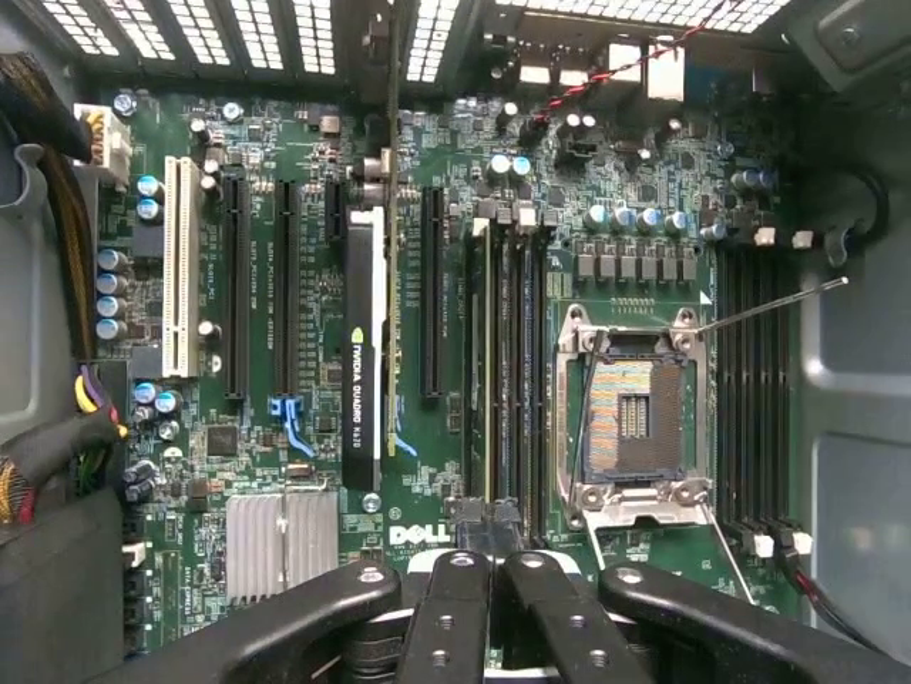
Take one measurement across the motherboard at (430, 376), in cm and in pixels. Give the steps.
Real size ~ 26.1 cm
Opposite edges: (128, 371), (719, 381)
Size in the image = sqrt((719 - 128)**2 + (381 - 371)**2) = 591 px
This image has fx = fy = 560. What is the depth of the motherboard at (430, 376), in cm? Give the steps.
Depth = focal length * real size / size in the image = 560 * 26.1 / 591 = 24.7 cm
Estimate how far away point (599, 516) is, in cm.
24.8
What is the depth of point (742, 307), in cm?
27.1
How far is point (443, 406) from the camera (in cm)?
24.5
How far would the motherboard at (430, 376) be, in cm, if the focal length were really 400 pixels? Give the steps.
Depth = focal length * real size / size in the image = 400 * 26.1 / 591 = 17.7 cm
